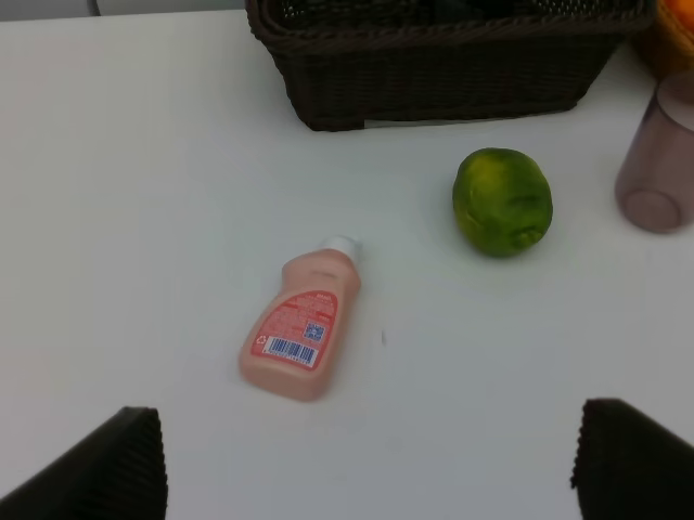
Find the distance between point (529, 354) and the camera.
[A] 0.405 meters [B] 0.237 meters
[A]
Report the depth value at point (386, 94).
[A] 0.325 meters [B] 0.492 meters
[B]
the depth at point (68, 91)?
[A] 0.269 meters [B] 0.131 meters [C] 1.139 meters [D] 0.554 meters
[D]
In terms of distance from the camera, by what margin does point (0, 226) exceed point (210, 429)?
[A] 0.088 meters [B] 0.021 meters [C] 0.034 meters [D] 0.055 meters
[A]
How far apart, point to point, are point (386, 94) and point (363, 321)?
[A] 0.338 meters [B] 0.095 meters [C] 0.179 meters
[C]
